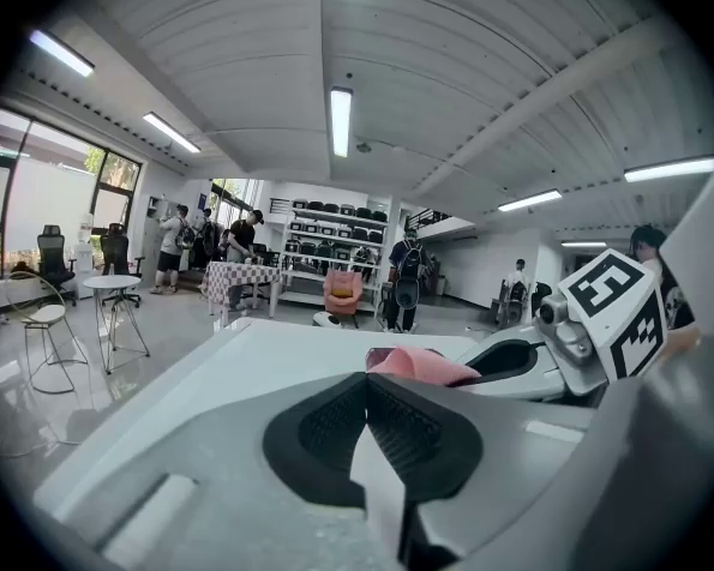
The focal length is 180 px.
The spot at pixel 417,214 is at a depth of 20.4 ft.
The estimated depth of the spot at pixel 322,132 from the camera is 7.5 ft.
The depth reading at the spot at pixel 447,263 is 21.3 ft.
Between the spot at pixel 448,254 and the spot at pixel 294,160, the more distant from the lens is the spot at pixel 448,254.
